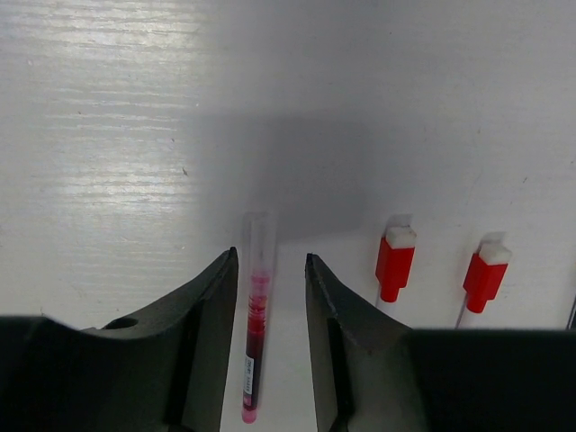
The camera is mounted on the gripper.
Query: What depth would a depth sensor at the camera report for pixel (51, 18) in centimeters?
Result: 11.5cm
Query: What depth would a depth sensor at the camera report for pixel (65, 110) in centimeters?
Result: 12.8cm
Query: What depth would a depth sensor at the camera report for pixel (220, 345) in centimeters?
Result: 9.7cm
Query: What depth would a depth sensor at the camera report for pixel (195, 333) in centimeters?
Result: 7.0cm
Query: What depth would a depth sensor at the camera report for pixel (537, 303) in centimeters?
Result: 20.9cm
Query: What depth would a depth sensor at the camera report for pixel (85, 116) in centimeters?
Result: 13.0cm
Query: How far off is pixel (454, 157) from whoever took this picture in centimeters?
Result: 15.7cm
